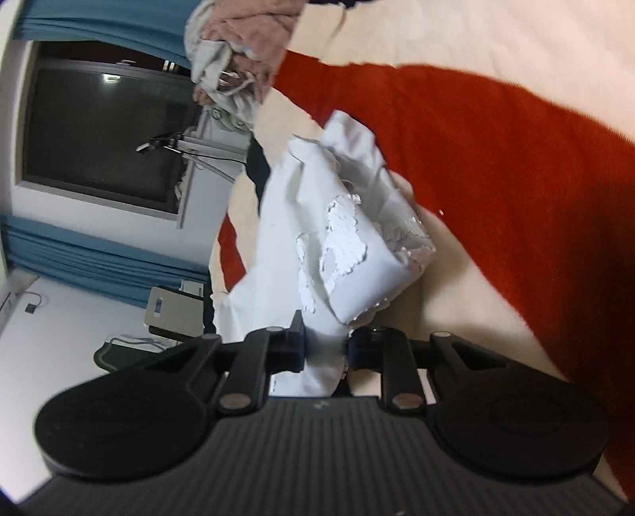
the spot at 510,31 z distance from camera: 110mm
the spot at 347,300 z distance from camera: 110mm
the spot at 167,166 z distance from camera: 1688mm
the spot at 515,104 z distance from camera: 113mm
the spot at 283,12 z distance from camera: 828mm
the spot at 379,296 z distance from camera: 107mm
